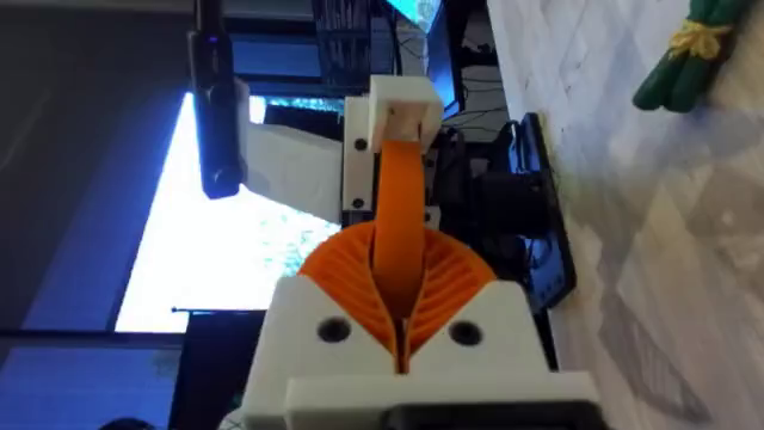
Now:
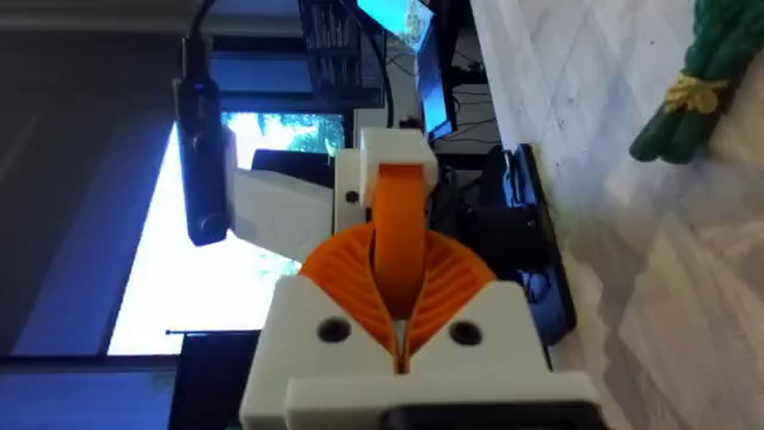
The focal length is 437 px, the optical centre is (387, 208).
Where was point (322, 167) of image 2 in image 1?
[333, 125]
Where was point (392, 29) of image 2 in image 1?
[402, 10]
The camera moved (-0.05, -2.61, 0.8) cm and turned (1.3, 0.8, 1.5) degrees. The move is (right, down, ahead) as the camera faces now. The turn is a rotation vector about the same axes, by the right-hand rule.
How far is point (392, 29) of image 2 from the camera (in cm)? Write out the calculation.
Same point in image 1: (402, 10)
Lens distortion: small
With the camera's turn undone = (402, 10) rotated by (-1.3, -0.8, -1.5) degrees = (391, 22)
Parallax in y = 22 - 29 = -7 px, too small to triangulate
Depth ≈ 115.2 cm
